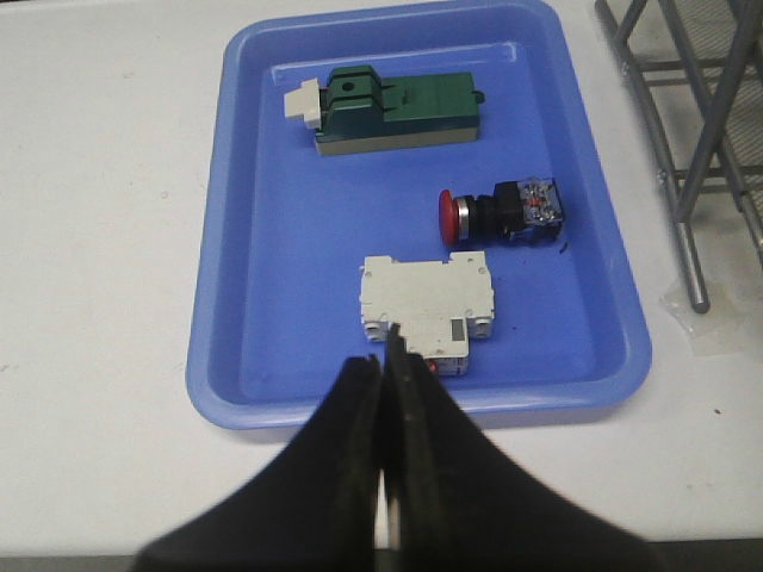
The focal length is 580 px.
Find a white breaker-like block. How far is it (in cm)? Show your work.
Pixel: (428, 304)
Edge pixels: (361, 318), (493, 310)
Apparent size = sqrt((493 - 361)**2 + (318 - 310)**2) = 132 px
True size ~ 7.6 cm
Depth = focal length * true size / apparent size = 580 * 7.6 / 132 = 33.4 cm
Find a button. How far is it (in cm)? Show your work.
Pixel: (500, 213)
Edge pixels: (439, 222), (562, 207)
Apparent size = sqrt((562 - 439)**2 + (222 - 207)**2) = 124 px
True size ~ 7.8 cm
Depth = focal length * true size / apparent size = 580 * 7.8 / 124 = 36.5 cm
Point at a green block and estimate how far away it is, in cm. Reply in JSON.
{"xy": [394, 110], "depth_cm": 42.6}
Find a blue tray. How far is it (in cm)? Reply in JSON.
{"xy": [252, 274], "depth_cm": 40.0}
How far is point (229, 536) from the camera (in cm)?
6.2
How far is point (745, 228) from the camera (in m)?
0.39
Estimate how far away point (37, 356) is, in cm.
38.7
